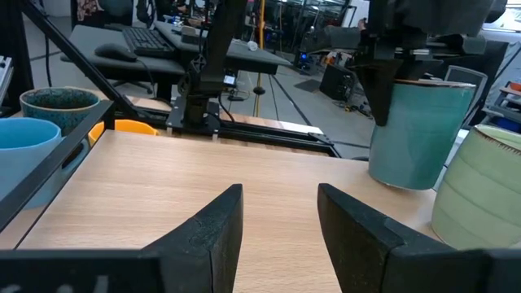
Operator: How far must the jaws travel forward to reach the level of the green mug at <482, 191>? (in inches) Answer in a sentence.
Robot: The axial distance from the jaws to the green mug at <482, 191> is 3 inches.
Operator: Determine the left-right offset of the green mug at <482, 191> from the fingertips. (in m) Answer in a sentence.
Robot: To be in line with the green mug at <482, 191>, the fingertips should slide 0.17 metres right.
